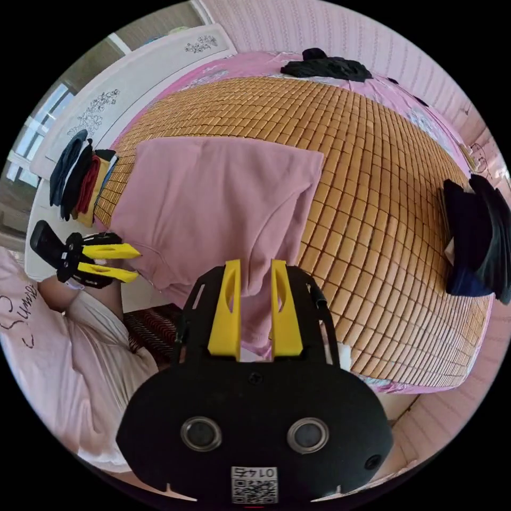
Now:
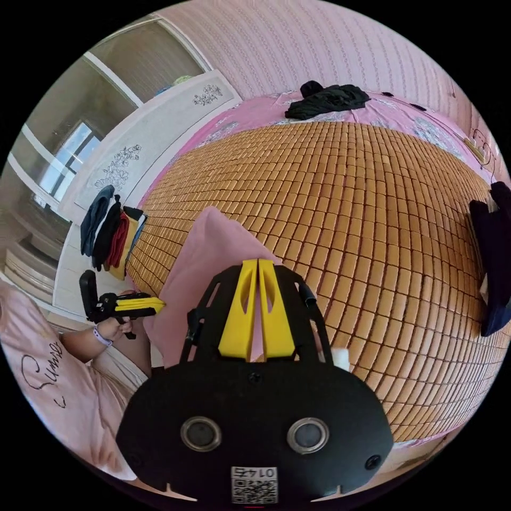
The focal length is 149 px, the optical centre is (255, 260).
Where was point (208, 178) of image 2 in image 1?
[190, 115]
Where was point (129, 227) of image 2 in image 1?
[100, 168]
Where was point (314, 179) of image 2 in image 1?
[298, 124]
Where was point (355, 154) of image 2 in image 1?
[341, 113]
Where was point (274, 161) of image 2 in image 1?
[262, 104]
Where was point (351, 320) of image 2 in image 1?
[322, 239]
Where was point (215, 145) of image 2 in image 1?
[200, 88]
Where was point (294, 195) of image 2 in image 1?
[277, 133]
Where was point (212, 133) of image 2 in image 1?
[198, 79]
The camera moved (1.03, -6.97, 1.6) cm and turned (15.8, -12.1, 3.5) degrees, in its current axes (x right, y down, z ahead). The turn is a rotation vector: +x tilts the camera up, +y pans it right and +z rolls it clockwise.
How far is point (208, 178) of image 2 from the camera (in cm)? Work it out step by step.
Match in image 1: (190, 115)
Lens distortion: too large to triangulate
Estimated depth ≈ 50.7 cm
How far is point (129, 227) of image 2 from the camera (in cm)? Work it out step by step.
Match in image 1: (100, 168)
Lens distortion: too large to triangulate
Estimated depth ≈ 53.3 cm
